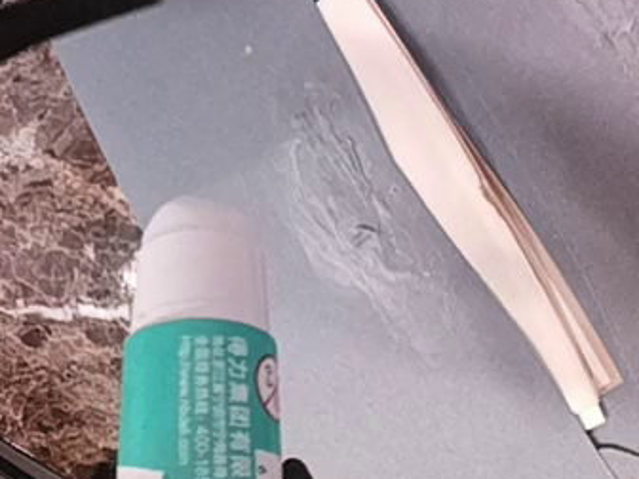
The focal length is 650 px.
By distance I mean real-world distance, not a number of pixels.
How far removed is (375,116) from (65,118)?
114 mm

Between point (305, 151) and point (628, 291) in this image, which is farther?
point (305, 151)

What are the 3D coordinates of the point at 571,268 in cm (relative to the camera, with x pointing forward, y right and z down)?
(15.9, 6.4, 0.9)

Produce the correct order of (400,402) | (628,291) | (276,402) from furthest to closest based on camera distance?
(400,402) > (628,291) > (276,402)

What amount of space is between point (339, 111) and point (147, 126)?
2.59 inches

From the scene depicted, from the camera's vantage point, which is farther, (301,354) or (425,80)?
(301,354)

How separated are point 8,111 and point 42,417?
123 mm

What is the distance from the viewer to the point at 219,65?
18.7 centimetres

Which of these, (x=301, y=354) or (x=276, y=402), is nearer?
(x=276, y=402)

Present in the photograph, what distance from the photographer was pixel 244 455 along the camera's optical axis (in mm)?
79

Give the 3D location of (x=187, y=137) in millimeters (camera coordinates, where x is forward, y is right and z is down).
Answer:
(195, -40, -31)

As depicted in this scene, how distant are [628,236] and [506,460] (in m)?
0.067

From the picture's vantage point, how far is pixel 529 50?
154 millimetres

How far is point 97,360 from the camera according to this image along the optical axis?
22.3 cm

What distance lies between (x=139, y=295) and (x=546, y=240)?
0.108m

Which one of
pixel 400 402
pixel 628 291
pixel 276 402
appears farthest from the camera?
pixel 400 402

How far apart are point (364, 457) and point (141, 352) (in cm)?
11.9

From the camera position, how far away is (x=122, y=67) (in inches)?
7.93

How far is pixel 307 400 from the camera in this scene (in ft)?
0.627

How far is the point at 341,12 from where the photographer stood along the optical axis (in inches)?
6.65

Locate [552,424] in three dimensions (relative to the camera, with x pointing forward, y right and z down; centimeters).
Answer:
(16.5, 6.3, 5.0)

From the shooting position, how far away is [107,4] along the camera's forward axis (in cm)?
14.8

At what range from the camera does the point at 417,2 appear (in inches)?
6.39
